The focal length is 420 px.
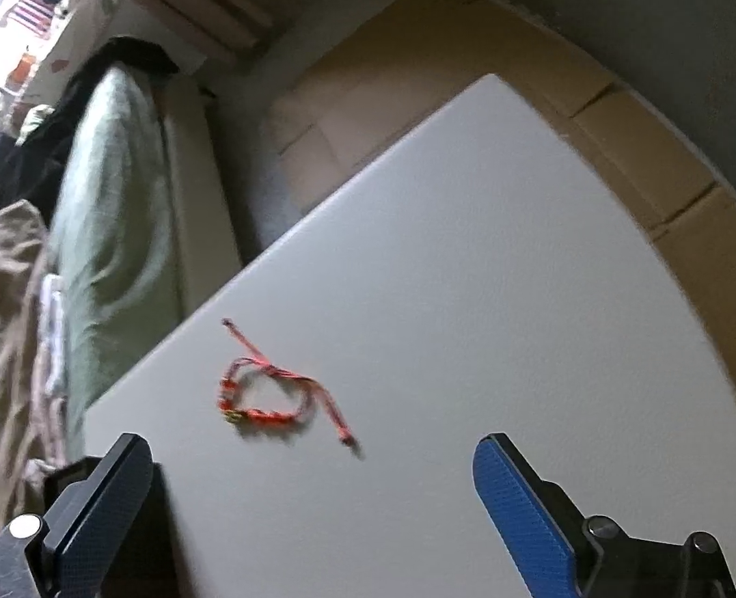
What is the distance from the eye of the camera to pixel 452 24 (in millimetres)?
818

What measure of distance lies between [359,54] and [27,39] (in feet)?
5.86

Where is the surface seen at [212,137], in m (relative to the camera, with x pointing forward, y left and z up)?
(1.235, 0.488, 0.537)

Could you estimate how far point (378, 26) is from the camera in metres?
0.95

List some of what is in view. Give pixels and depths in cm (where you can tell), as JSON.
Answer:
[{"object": "green sheet", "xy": [111, 208], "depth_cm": 56.0}, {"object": "table", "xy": [508, 297], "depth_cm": 15.8}, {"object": "bracelet", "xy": [275, 396]}]

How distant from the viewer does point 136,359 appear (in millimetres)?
449

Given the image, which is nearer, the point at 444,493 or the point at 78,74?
the point at 444,493

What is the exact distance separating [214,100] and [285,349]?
1413 millimetres

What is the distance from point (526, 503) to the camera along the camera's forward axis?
0.264 feet

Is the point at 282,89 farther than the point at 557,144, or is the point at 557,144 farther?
the point at 282,89

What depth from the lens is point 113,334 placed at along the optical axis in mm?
440

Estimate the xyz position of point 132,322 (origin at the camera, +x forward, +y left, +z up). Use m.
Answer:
(0.476, 0.299, -0.028)

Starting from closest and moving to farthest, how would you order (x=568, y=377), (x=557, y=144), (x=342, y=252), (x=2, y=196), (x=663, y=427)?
(x=663, y=427)
(x=568, y=377)
(x=557, y=144)
(x=342, y=252)
(x=2, y=196)

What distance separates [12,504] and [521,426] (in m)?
0.51

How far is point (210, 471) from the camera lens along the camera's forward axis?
0.22m

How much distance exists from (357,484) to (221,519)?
3.76 inches

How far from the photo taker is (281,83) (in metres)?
1.11

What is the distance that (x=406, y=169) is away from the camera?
0.660 ft
